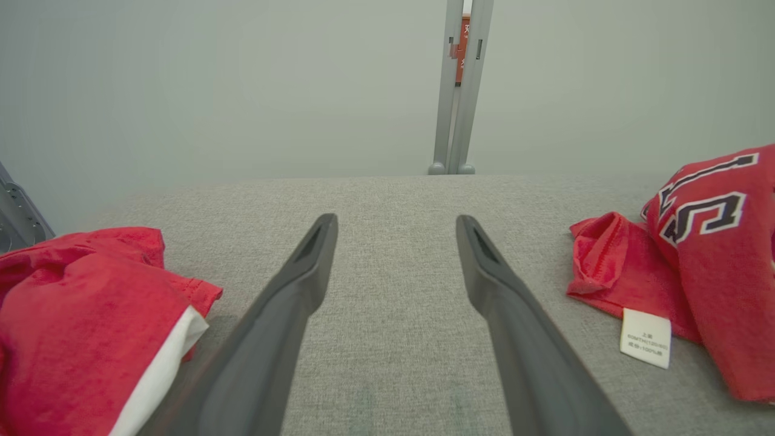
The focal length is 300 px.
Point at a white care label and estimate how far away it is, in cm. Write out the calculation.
Pixel: (646, 332)
Edge pixels: (621, 335), (669, 341)
Span in the image = √((669 − 621)² + (341 − 335)²) = 48 px
True span ≈ 2.8 cm
Distance from the camera = focal length × true span ÷ span in the image = 300 × 2.8 ÷ 48 = 17.5 cm
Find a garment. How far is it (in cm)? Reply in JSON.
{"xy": [679, 267], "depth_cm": 18.0}
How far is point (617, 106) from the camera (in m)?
0.64
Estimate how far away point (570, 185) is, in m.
0.35
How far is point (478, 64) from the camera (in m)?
0.58
